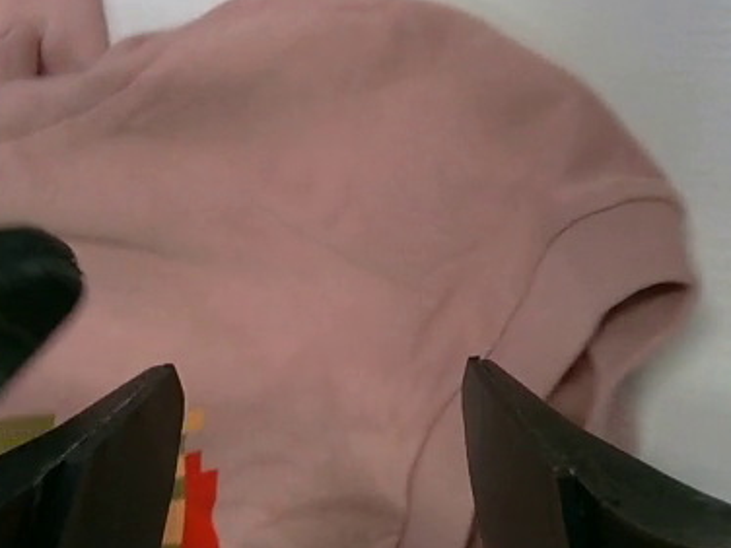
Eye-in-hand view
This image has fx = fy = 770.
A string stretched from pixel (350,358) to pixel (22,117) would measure 136 mm.
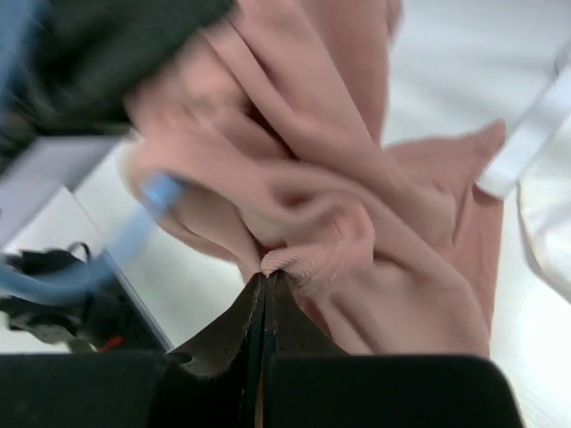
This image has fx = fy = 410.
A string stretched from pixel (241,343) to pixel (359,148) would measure 108 mm.
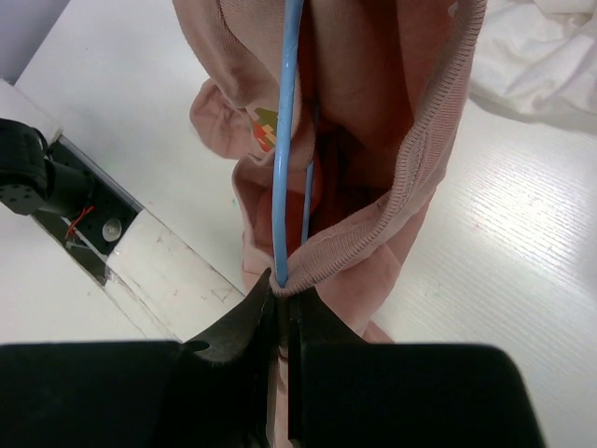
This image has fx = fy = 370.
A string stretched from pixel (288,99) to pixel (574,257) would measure 335 mm.
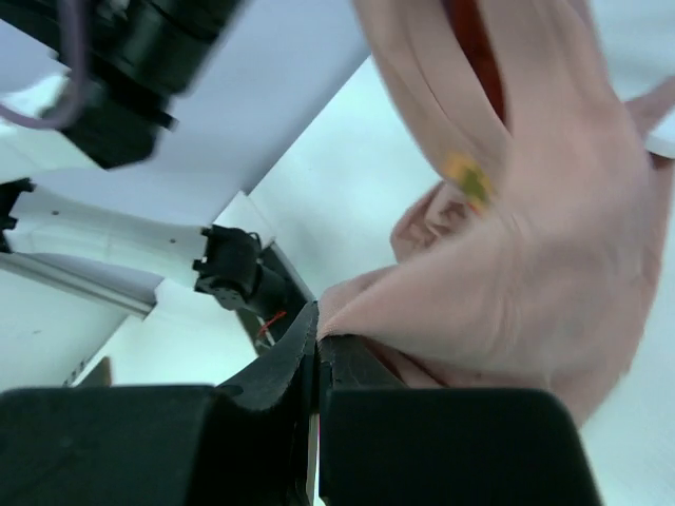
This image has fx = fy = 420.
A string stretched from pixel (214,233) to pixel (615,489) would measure 450 mm.
